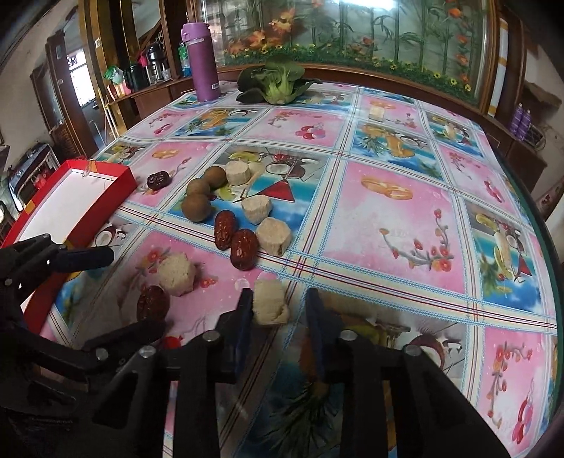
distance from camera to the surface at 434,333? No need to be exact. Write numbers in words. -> Ten centimetres
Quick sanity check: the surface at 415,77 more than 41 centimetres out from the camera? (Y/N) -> Y
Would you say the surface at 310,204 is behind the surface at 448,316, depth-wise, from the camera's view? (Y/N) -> Y
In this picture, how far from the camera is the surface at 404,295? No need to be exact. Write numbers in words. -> Twelve centimetres
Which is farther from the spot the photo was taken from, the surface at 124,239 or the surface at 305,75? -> The surface at 305,75
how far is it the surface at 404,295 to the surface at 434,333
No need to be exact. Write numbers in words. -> Four centimetres
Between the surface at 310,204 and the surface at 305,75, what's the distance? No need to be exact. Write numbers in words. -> One hundred sixteen centimetres
